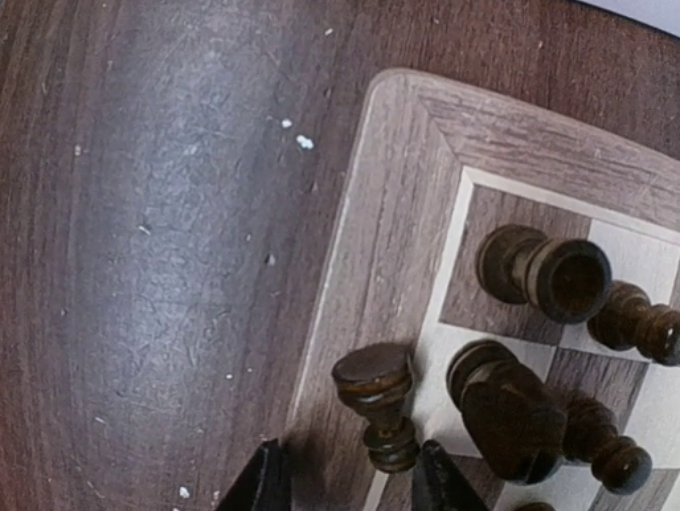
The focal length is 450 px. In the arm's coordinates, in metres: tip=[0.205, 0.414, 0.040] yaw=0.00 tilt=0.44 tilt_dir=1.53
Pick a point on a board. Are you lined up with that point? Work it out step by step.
Board: at (455, 160)
Where the gripper would land: (349, 457)
Error right in the image: about 0.023 m
Error up in the image: about 0.066 m
Image right, in the arm's axes = (cos(yaw), sin(yaw)) = (cos(0.00), sin(0.00)) = (1.000, 0.000)
Image up, in the arm's axes = (-sin(yaw), cos(yaw)) = (0.000, 1.000)
Move = error right * image right + error up * image up = 0.023 * (1.000, 0.000) + 0.066 * (0.000, 1.000) = (0.023, 0.066) m
Target = tip + move = (0.205, 0.414) + (0.023, 0.066) = (0.228, 0.480) m
Distance to move = sqrt(0.023^2 + 0.066^2) = 0.070 m
Lined up (within 0.02 m)? 0.070 >= 0.02, so no
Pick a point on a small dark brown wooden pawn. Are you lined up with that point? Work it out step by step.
Small dark brown wooden pawn: at (372, 376)
Where the gripper would land: (349, 457)
Error right in the image: about 0.004 m
Error up in the image: about 0.024 m
Image right, in the arm's axes = (cos(yaw), sin(yaw)) = (cos(0.00), sin(0.00)) = (1.000, 0.000)
Image up, in the arm's axes = (-sin(yaw), cos(yaw)) = (0.000, 1.000)
Move = error right * image right + error up * image up = 0.004 * (1.000, 0.000) + 0.024 * (0.000, 1.000) = (0.004, 0.024) m
Target = tip + move = (0.205, 0.414) + (0.004, 0.024) = (0.209, 0.438) m
Distance to move = sqrt(0.004^2 + 0.024^2) = 0.024 m
Lined up (within 0.02 m)? 0.024 >= 0.02, so no
